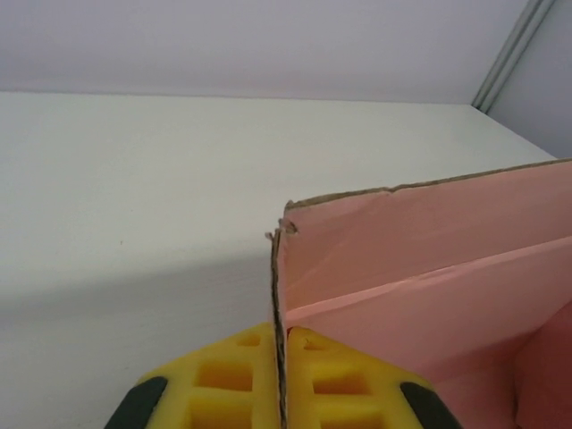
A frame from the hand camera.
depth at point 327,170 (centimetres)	38.5
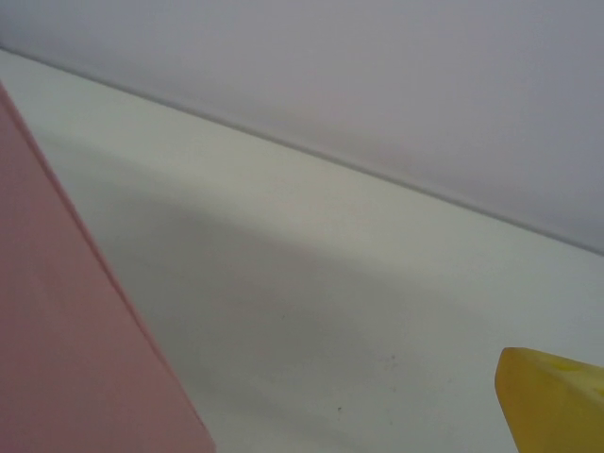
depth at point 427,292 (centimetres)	40.5
